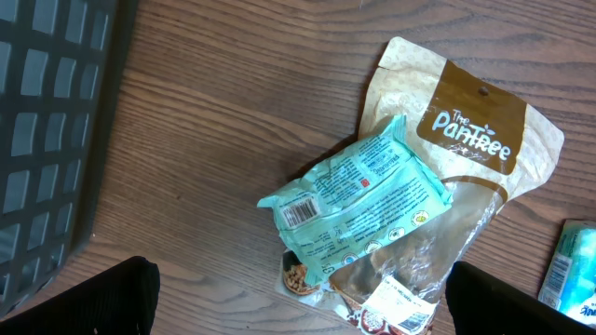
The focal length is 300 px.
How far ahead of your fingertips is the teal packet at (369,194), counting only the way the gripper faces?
11.4 cm
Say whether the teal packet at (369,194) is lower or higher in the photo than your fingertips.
Higher
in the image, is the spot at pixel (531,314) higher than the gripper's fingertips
No
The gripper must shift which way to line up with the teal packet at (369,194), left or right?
Right
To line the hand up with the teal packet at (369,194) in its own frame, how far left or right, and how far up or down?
5.0 cm right, 3.9 cm down
